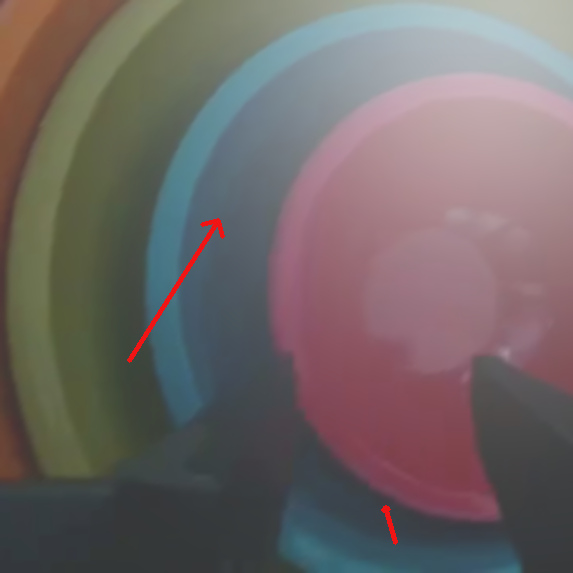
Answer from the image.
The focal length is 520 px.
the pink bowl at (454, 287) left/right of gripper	right
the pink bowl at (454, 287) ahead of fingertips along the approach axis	62mm
